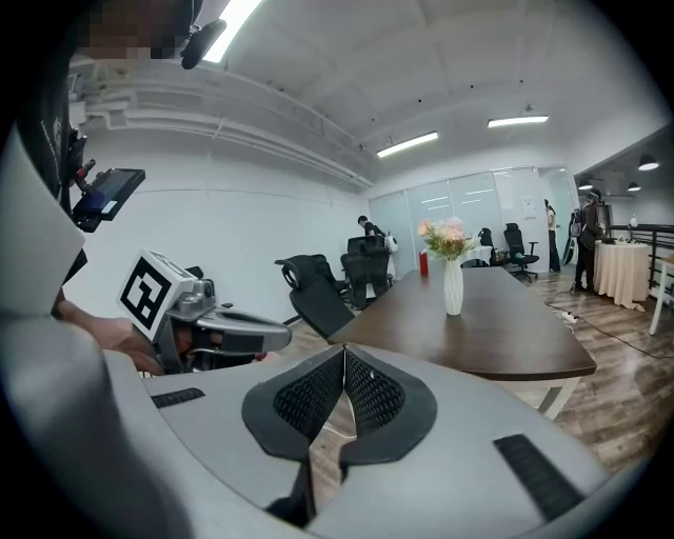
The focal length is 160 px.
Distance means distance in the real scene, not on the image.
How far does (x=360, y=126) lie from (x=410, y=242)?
9.987ft

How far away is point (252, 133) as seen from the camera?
58.55 inches

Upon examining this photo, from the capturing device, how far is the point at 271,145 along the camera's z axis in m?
1.81

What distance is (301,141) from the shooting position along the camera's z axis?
2.59 m

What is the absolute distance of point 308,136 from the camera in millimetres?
2695

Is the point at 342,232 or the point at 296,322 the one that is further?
the point at 342,232

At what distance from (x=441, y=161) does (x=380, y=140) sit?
5.123 feet

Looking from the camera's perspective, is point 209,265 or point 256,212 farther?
point 256,212

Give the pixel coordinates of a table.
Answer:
[495, 331]

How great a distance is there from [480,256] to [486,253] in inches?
6.01

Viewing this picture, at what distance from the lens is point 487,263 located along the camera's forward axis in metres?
2.30

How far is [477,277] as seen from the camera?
0.89m

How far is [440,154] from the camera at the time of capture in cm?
299.7

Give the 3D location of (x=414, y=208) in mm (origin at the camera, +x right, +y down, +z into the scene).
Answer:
(1749, -1522, 3705)

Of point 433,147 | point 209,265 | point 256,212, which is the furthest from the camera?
point 433,147

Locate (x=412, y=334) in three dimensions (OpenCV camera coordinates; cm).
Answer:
(22.1, 21.7, 48.2)

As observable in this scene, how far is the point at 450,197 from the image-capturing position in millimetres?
3146

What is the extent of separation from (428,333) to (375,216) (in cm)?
428.9
